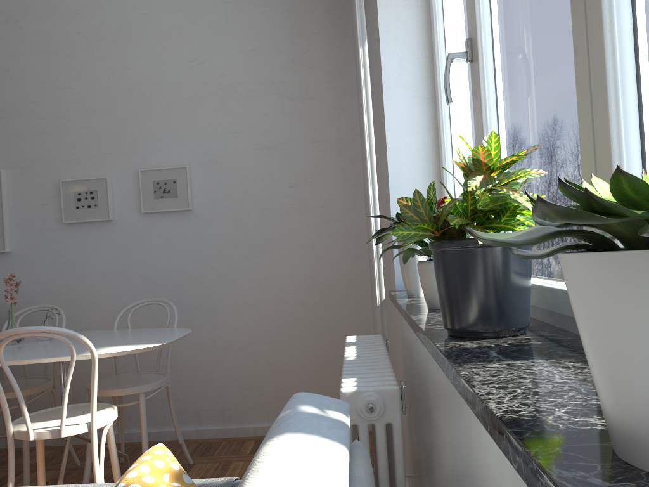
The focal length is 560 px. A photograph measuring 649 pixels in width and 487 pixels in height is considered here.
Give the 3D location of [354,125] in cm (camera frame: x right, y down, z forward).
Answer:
(19, -80, 349)

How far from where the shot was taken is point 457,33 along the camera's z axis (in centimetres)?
202

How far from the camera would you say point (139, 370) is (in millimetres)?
3137

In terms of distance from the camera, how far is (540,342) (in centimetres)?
95

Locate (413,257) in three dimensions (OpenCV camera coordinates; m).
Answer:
(0.31, 0.02, 1.95)

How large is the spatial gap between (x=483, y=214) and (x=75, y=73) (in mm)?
3354

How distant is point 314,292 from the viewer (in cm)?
351

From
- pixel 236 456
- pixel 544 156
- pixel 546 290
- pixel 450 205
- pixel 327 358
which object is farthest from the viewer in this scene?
pixel 327 358

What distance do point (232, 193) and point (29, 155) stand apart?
1343mm

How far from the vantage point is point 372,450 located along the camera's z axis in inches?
123

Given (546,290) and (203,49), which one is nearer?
(546,290)

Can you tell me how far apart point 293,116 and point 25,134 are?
1.73 meters

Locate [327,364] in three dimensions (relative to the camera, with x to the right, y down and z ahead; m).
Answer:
(0.02, 0.69, 3.50)

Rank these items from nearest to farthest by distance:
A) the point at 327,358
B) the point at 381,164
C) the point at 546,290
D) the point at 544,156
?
1. the point at 546,290
2. the point at 544,156
3. the point at 381,164
4. the point at 327,358

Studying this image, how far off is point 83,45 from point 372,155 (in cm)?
235

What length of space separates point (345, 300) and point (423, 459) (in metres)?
1.85

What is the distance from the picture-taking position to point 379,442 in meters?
1.35

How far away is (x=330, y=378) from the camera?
11.5 ft

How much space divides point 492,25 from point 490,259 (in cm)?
86

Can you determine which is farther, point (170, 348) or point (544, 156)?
point (170, 348)

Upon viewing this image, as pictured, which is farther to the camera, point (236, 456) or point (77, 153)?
point (77, 153)

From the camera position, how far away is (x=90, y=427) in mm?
2171

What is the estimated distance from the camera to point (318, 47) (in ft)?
11.5
